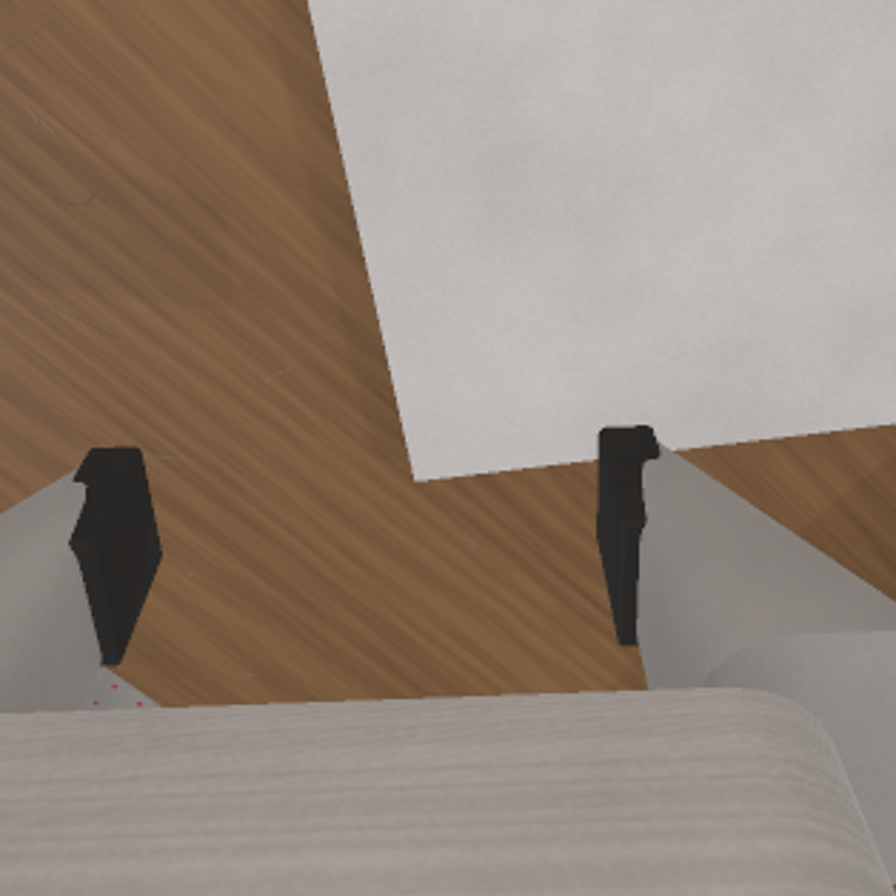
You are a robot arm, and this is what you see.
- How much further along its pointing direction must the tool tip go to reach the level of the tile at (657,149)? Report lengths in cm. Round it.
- 5 centimeters.
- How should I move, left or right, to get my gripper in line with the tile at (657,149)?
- Right.
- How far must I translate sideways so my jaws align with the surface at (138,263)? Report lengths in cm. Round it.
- Left 5 centimeters.
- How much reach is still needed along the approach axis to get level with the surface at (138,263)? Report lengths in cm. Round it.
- 6 centimeters.
